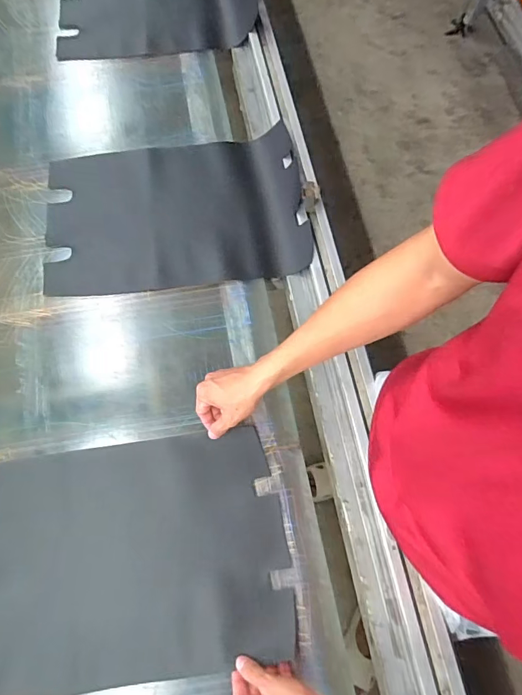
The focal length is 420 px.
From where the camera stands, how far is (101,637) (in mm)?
531

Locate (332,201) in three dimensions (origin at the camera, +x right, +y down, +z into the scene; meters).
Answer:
(0.276, -0.590, 1.775)

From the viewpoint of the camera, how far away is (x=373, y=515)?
2.011 ft

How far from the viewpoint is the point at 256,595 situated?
569mm

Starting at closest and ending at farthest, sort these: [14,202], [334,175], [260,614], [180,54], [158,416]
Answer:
[260,614] < [158,416] < [14,202] < [180,54] < [334,175]

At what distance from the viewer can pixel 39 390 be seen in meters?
0.641

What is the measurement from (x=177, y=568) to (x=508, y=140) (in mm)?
610

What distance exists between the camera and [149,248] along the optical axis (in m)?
0.748

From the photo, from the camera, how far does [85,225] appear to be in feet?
2.416

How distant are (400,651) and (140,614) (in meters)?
0.348

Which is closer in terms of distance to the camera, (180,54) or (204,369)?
(204,369)

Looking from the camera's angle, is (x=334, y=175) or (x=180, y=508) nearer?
(x=180, y=508)

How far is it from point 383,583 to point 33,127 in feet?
3.400

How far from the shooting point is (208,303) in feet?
2.351

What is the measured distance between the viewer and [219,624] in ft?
1.798

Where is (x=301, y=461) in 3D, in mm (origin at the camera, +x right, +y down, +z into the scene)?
(56, 174, 639)

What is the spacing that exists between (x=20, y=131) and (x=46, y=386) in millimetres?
562

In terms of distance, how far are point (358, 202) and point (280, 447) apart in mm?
1393

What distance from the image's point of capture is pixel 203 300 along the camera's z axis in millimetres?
718

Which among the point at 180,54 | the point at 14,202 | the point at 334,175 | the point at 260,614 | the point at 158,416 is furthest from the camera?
the point at 334,175

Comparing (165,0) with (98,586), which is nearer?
(98,586)

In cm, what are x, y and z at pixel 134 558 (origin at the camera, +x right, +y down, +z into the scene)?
(-18.5, 30.7, 58.0)

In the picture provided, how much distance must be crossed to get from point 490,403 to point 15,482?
24.59 inches
